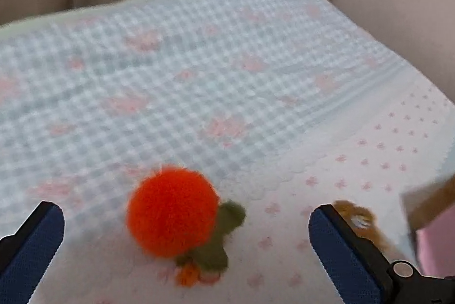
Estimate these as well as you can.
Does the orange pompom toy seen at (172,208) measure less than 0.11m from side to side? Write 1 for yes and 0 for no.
1
